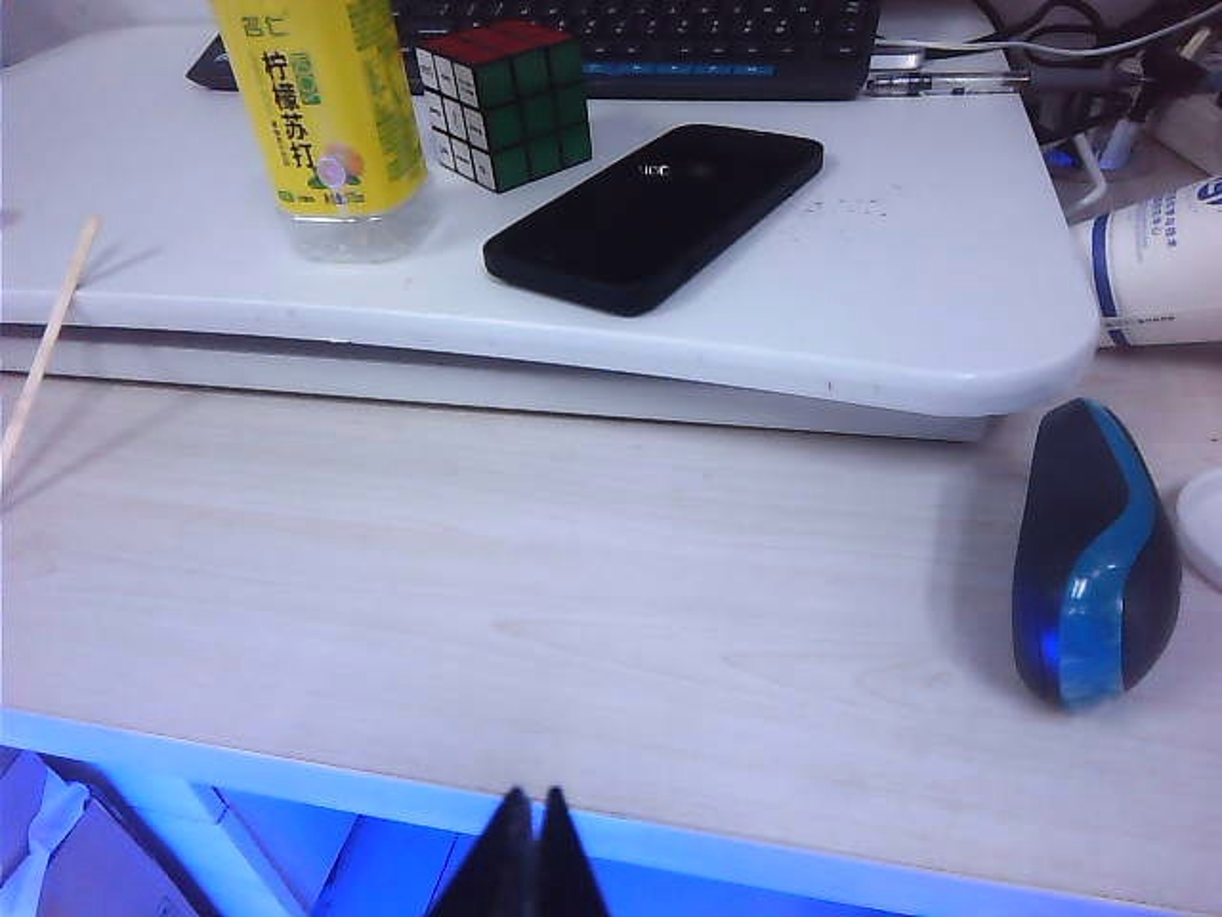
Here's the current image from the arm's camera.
- Suppose this photo were printed on window glass so it reads correctly from indoors. Seen from outdoors, is the blue mouse near (1096, 562) to the right or left of the stick near (58, 316)?
- left
- Suppose the blue mouse near (1096, 562) gets flicked horizontally so it crosses the whole picture before leaving. Does it go right or left?
- left
- If a robot cleared objects in order of distance from the camera, farthest first, would the stick near (58, 316) be cleared before the blue mouse near (1096, 562)?
- yes
- If the only one of the blue mouse near (1096, 562) and the stick near (58, 316) left unmoved is the one nearest the lens, is the blue mouse near (1096, 562) left unmoved?
- yes
